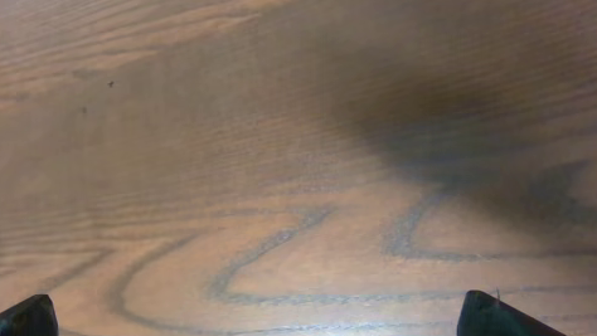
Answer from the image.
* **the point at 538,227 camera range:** 266 mm
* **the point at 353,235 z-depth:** 292 mm
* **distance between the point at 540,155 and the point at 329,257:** 150 mm
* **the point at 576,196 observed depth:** 265 mm
